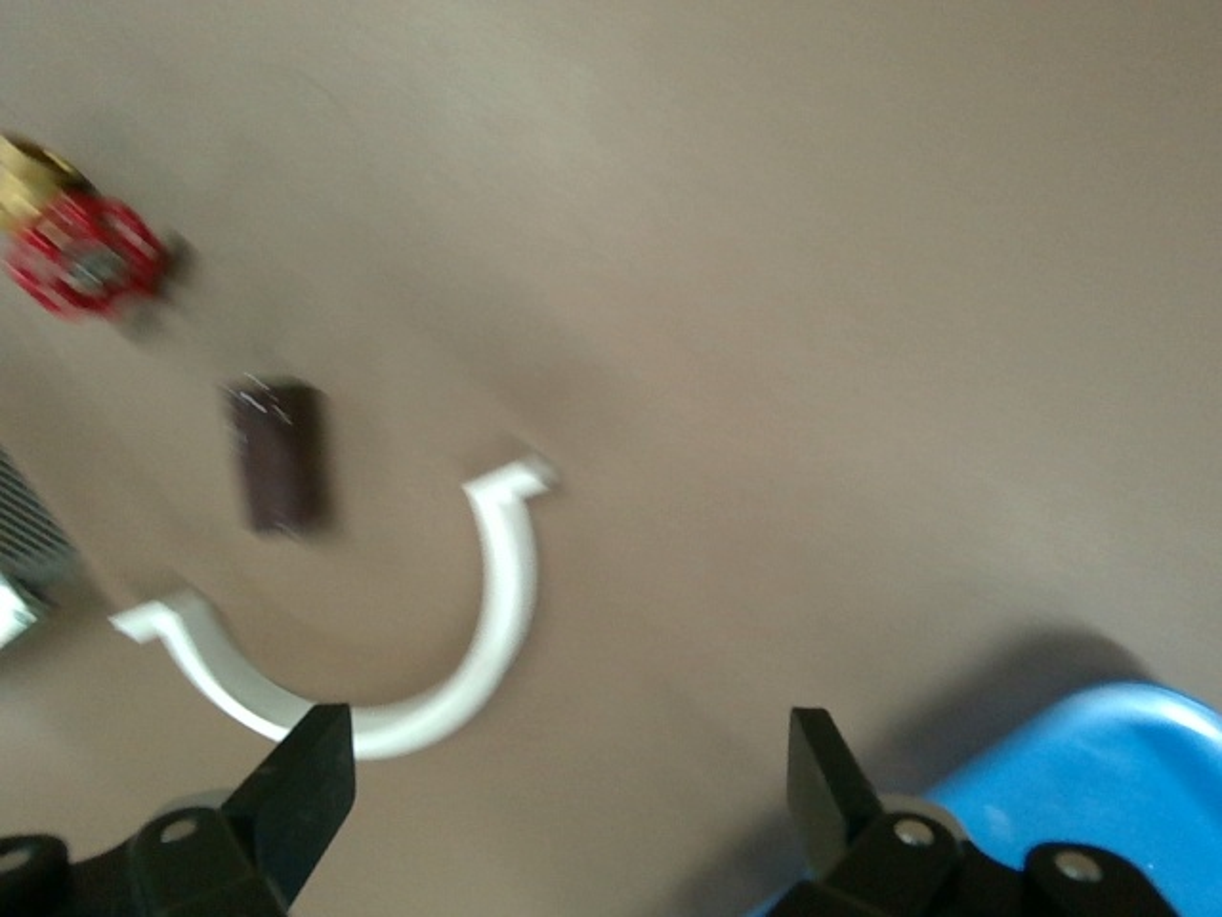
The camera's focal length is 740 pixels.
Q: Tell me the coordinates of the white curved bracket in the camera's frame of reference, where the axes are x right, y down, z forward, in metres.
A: (-0.187, 0.067, 0.318)
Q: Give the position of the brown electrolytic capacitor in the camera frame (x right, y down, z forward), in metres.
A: (-0.138, -0.021, 0.299)
